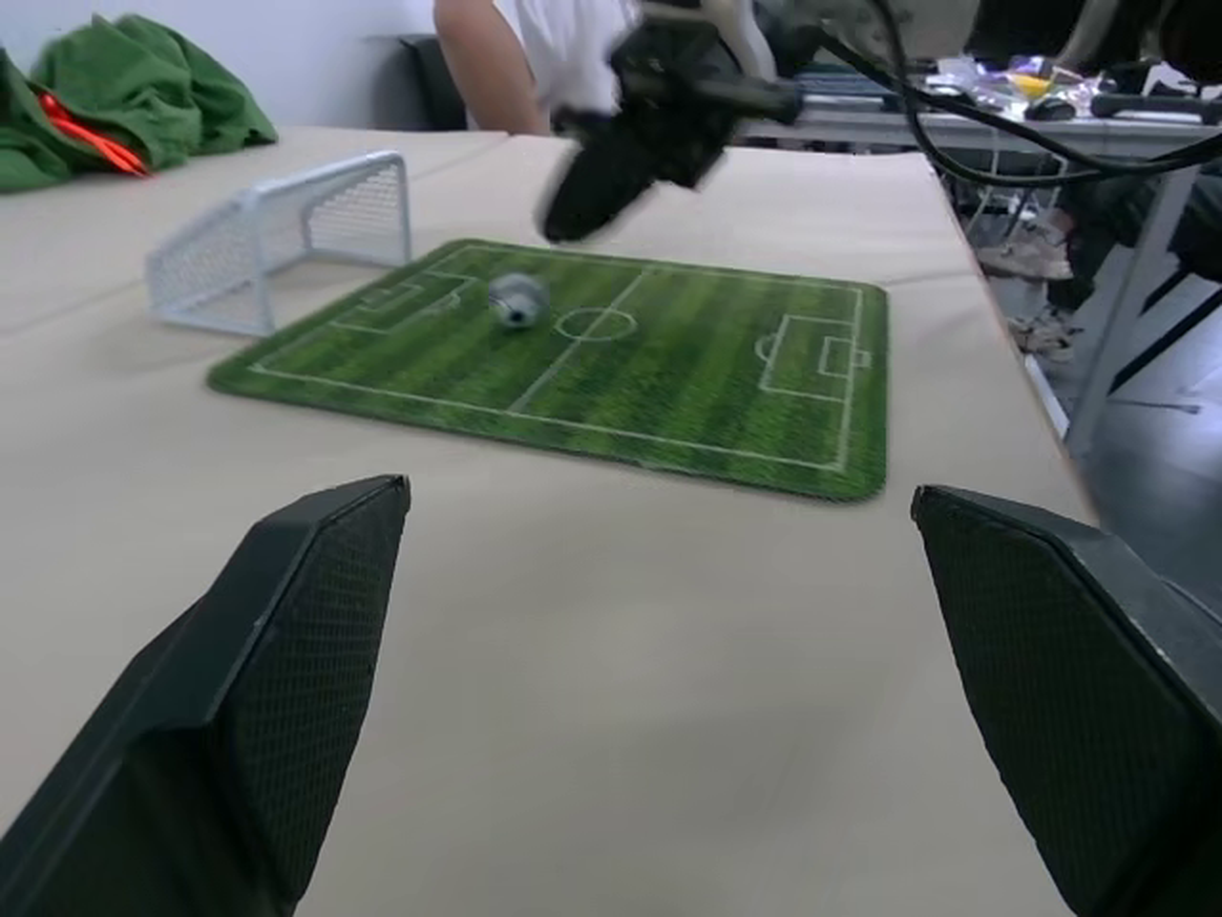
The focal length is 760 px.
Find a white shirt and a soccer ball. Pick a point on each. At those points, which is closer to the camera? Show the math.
White shirt: pixel (566, 37), depth ≈ 100.1 cm
Soccer ball: pixel (516, 295), depth ≈ 31.1 cm
Compare the depths: 31.1 < 100.1
Closer to the camera: soccer ball
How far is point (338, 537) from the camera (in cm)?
7.9
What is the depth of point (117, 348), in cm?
29.2
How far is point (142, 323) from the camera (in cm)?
31.4
